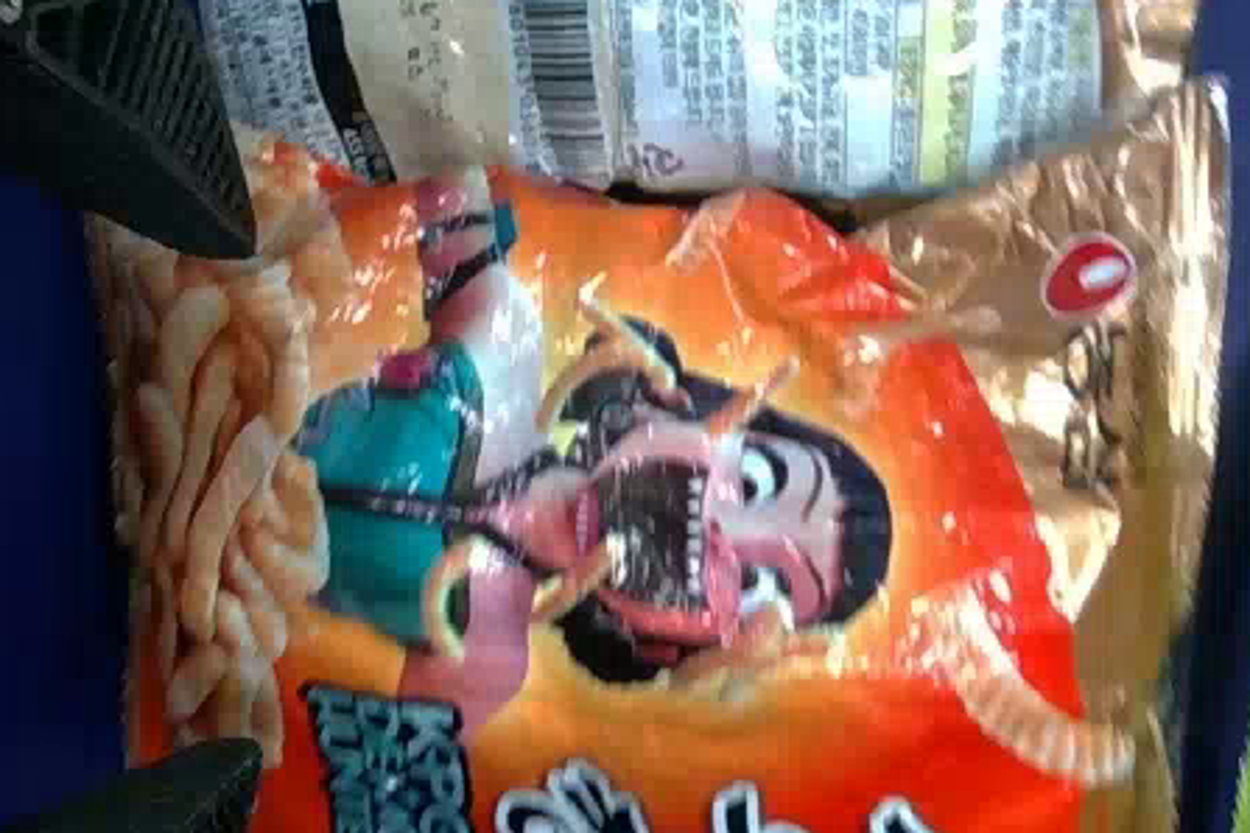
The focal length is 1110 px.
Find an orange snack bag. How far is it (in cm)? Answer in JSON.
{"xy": [644, 568], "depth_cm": 18.3}
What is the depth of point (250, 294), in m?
0.198
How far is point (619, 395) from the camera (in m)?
0.182
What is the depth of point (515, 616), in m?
0.190
